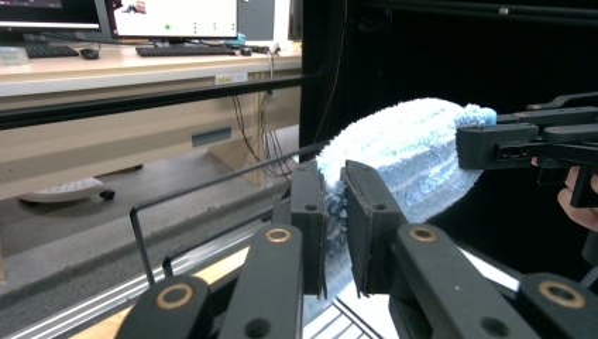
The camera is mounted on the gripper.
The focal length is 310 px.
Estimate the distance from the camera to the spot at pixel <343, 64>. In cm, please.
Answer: 136
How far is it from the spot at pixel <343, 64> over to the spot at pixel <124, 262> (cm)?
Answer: 125
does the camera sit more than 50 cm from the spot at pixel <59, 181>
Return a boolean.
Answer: true
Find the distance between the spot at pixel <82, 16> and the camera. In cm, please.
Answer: 127
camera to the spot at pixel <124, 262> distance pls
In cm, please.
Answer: 125
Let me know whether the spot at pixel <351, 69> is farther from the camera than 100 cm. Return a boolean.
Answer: true
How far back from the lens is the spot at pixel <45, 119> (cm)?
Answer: 76
